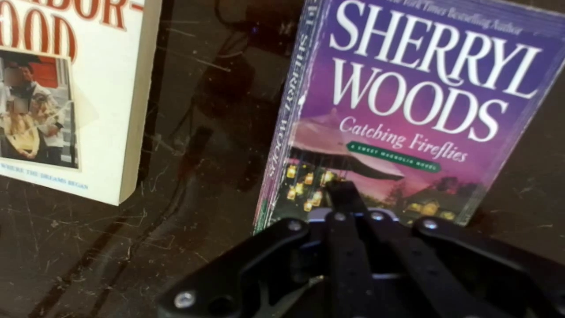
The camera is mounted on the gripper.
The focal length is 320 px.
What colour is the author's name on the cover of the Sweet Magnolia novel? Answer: White
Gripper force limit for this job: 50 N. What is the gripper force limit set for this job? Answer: 50 N
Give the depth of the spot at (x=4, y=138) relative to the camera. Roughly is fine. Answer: 166 millimeters.
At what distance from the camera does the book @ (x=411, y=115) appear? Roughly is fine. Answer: 150 millimeters.
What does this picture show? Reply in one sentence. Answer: A black gripper reaches over a dark, scratched surface where a purple Sherryl Woods paperback lies beside a partly visible white book.
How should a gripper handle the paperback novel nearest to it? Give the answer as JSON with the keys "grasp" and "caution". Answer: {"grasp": "close the jaws across the spine and the opposite edge, keeping the book shut", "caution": "use gentle force so the cover and pages do not bend or tear"}
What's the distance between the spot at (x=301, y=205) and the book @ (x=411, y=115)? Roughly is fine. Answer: 70 millimeters.
